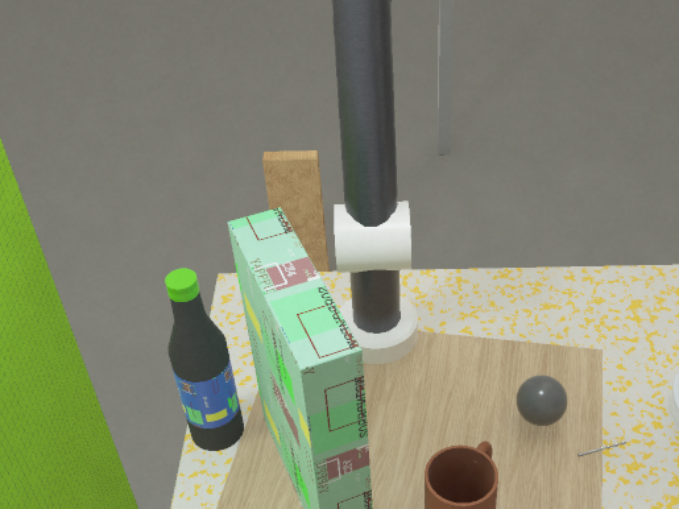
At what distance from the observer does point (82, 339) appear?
98.90 inches

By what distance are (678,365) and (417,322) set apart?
315 millimetres

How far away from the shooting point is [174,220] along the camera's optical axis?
2.885 meters

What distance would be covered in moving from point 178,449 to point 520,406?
4.514 feet

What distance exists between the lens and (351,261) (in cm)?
100.7

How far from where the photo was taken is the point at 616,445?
0.985 meters

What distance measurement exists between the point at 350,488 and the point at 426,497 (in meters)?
0.076

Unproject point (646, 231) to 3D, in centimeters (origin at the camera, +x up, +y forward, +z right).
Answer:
(7.0, 270.9, 91.6)

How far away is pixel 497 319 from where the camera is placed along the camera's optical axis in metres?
1.148

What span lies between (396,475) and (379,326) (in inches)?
7.36

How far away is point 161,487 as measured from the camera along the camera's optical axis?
212.5 centimetres

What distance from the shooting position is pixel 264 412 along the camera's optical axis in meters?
1.028

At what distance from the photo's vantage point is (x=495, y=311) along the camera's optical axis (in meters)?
1.159

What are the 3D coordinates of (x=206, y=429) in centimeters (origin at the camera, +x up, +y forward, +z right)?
(-18.9, 99.6, -14.4)
